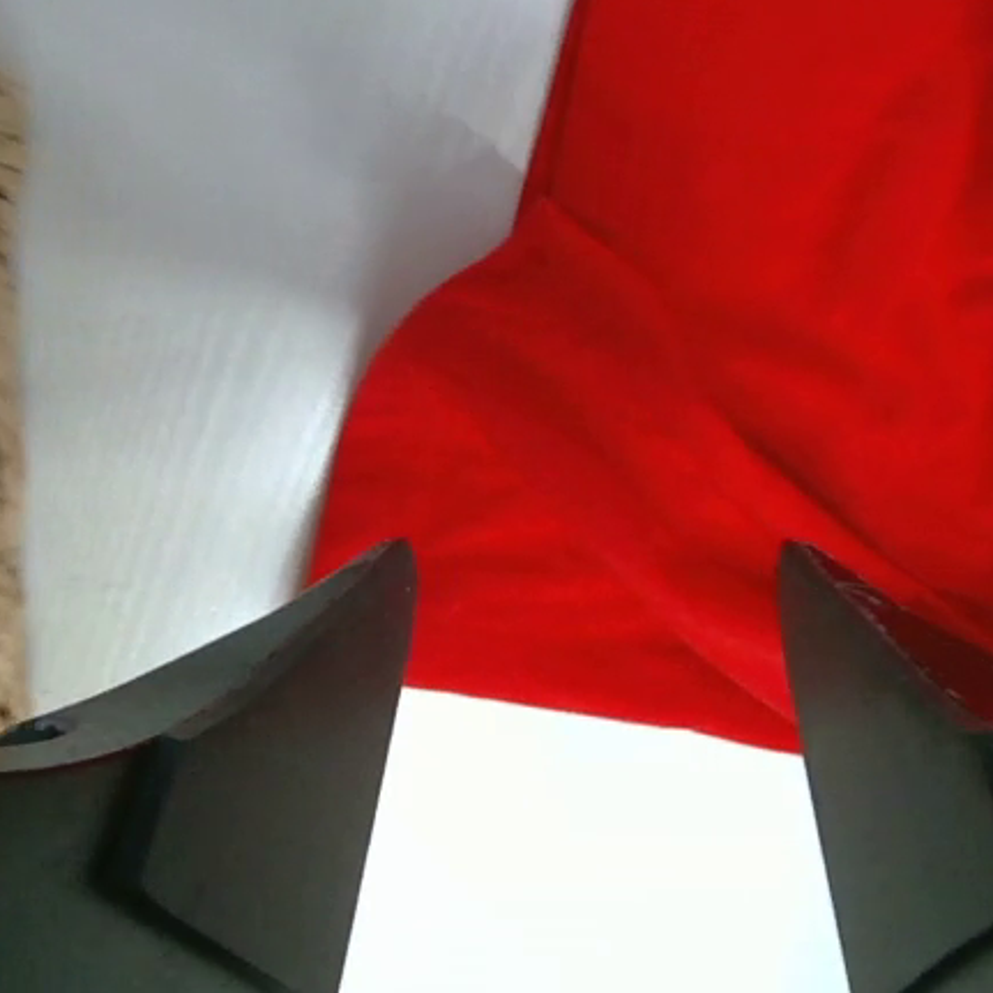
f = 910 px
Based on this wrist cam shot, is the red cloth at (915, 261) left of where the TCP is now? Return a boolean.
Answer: False
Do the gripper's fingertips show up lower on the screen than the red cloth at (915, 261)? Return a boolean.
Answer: True
